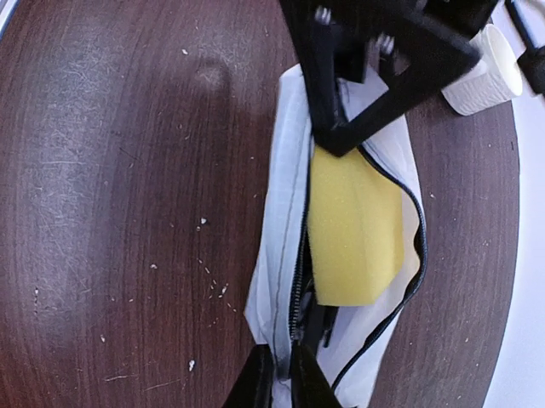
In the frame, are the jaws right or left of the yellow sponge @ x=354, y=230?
left
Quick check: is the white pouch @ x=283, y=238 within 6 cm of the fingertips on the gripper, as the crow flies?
Yes
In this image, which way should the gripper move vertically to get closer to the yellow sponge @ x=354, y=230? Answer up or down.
up
